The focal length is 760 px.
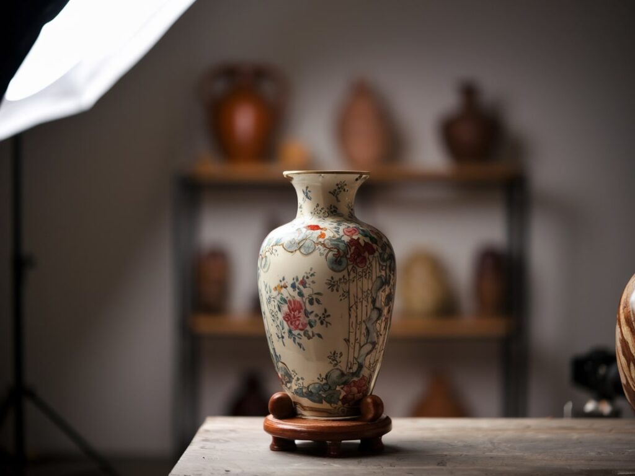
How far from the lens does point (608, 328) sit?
311 cm

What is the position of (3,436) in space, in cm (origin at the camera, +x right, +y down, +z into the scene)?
(-130, 82, 316)

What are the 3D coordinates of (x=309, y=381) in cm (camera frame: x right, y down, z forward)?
(-1, 23, 122)

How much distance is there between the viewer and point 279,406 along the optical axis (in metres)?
1.23

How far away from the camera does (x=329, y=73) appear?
10.3 ft

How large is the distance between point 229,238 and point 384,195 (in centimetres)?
66

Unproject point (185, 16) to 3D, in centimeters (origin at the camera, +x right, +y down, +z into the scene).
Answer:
(-54, -91, 313)

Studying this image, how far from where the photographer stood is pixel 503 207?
3102 mm

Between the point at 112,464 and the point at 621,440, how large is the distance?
236 cm

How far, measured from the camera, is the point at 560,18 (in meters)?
3.09

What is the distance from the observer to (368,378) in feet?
4.03

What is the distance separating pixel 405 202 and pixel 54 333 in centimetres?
155

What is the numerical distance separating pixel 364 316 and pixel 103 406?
89.4 inches

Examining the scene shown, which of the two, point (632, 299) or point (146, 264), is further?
point (146, 264)

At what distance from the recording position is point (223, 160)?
311 cm

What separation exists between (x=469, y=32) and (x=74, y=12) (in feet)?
5.72

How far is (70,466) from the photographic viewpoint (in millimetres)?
3102

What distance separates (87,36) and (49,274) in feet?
4.67

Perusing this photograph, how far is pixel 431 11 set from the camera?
310 centimetres

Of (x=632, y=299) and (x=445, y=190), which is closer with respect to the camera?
(x=632, y=299)

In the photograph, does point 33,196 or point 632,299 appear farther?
point 33,196
